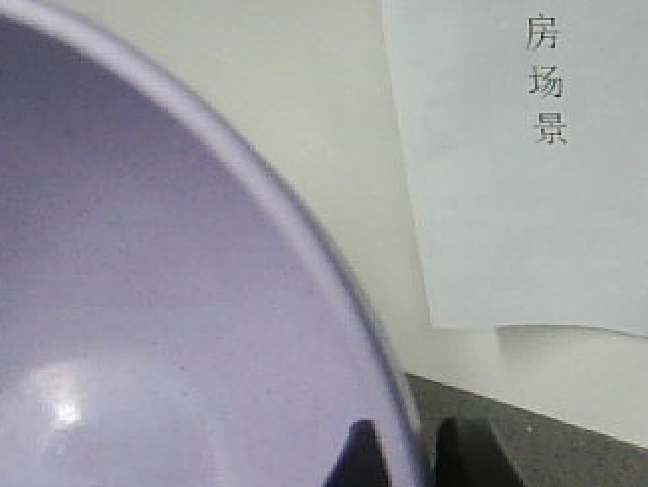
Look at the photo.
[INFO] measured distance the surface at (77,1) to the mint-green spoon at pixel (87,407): Mint-green spoon not visible
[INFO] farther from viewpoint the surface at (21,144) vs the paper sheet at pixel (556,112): The paper sheet at pixel (556,112)
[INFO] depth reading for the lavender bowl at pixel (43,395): 16.8cm
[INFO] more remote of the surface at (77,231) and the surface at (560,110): The surface at (560,110)
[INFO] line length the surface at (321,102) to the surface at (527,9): 23.5cm
